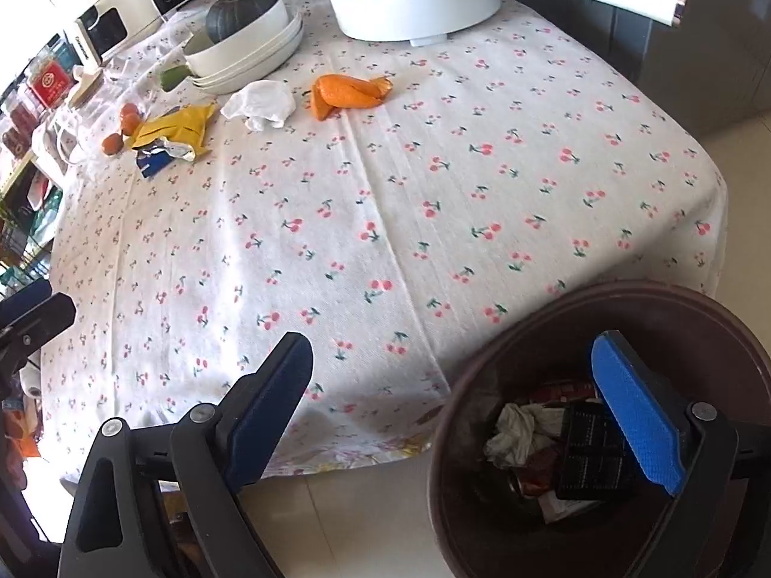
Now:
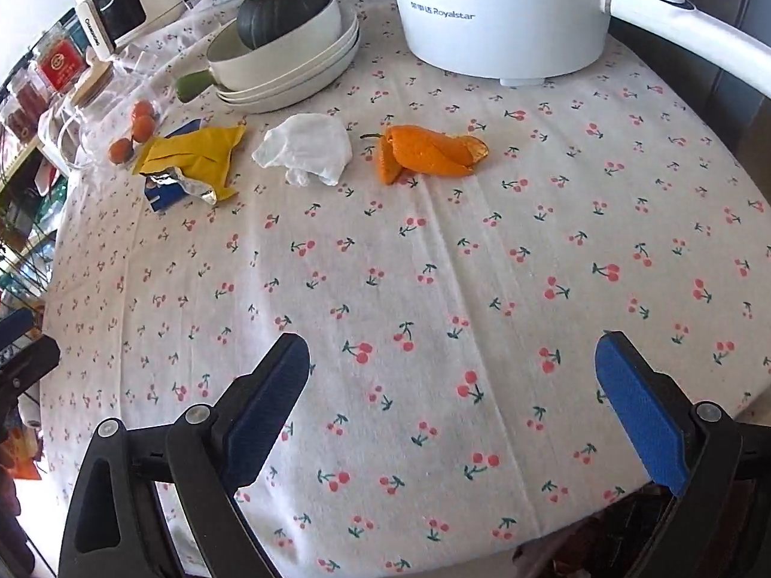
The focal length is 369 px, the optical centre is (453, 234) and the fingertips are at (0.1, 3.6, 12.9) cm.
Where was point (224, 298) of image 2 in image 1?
[199, 220]
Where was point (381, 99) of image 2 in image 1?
[318, 69]
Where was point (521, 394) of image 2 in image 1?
[408, 233]
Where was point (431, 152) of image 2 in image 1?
[348, 90]
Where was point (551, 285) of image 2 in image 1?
[435, 162]
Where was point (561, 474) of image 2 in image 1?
[443, 291]
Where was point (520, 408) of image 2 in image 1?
[407, 244]
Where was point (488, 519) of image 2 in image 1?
[383, 333]
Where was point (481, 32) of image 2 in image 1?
[389, 5]
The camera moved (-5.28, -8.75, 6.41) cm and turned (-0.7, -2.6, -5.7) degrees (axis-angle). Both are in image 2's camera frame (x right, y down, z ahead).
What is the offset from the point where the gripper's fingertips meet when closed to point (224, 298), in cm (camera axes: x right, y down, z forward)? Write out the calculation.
Same point in image 1: (199, 220)
Lens distortion: too large to triangulate
Depth ≈ 23.2 cm
Right of the camera ≈ -17.0 cm
Down from the camera ≈ 4.7 cm
From the fingertips = (right, down, depth) - fingertips = (-17.0, 4.7, 23.2) - (0.1, 3.6, 12.9) = (-17.1, 1.1, 10.3) cm
Would the fingertips close on that exact spot? no
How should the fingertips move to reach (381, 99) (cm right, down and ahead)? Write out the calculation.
Same point in image 1: (318, 69)
Lens distortion: too large to triangulate
Depth ≈ 31.5 cm
Right of the camera ≈ -6.6 cm
Down from the camera ≈ -12.2 cm
From the fingertips = (right, down, depth) - fingertips = (-6.6, -12.2, 31.5) - (0.1, 3.6, 12.9) = (-6.7, -15.8, 18.6) cm
Would the fingertips close on that exact spot? no
